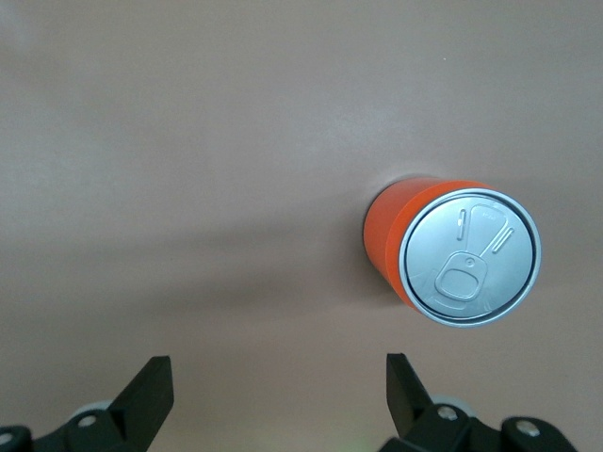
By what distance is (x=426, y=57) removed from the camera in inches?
22.74

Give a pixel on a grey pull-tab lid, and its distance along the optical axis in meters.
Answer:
(469, 256), 0.418 meters

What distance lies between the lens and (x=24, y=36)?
22.68 inches

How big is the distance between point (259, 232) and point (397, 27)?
39.7cm

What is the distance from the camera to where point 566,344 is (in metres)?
0.65

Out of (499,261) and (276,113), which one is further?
(276,113)

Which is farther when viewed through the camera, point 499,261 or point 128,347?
point 128,347

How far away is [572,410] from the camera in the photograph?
67.5cm

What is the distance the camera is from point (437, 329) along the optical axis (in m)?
0.65

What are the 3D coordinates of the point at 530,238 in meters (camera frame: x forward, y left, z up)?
(0.416, -0.261, -0.013)

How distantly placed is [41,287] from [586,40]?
1000mm

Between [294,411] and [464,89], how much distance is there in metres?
0.64

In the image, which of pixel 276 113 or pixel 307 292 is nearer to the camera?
pixel 276 113

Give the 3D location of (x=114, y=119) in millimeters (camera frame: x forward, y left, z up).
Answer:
(597, 312, 179)

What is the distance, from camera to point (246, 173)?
610 mm

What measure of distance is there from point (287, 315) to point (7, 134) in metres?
0.56

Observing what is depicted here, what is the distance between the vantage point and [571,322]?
25.49 inches

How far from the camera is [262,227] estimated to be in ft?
2.05
